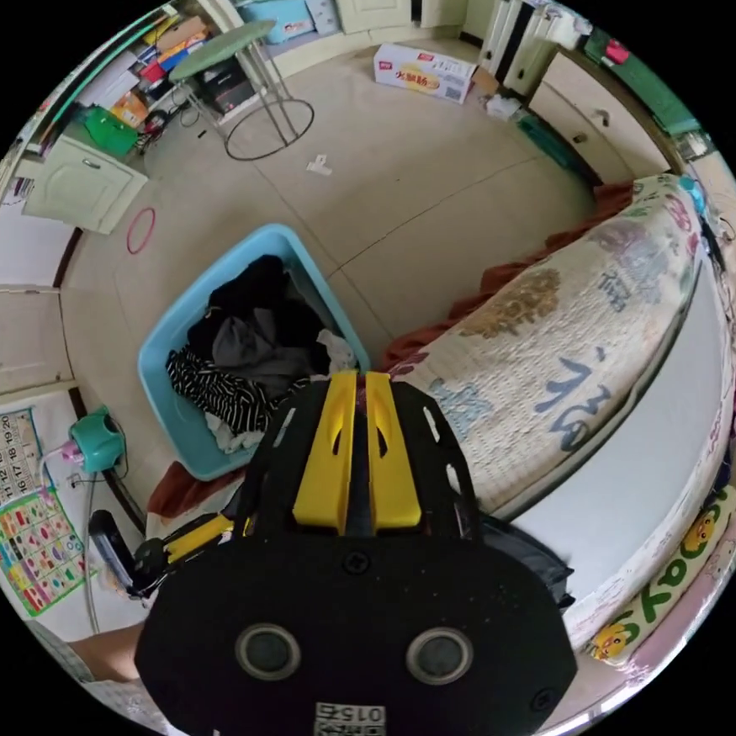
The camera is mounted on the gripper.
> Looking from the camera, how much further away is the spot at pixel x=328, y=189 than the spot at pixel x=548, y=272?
14.8 inches
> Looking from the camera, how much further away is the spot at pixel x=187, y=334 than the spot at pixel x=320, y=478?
16.4 inches
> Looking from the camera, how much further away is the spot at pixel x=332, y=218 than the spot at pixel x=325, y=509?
21.0 inches
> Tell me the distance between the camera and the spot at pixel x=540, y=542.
6.7 inches
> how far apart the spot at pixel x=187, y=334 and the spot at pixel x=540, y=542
30.0 inches
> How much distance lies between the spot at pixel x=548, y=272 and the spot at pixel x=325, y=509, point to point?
11.9 inches
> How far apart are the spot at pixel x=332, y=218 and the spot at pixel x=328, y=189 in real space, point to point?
4.4 inches
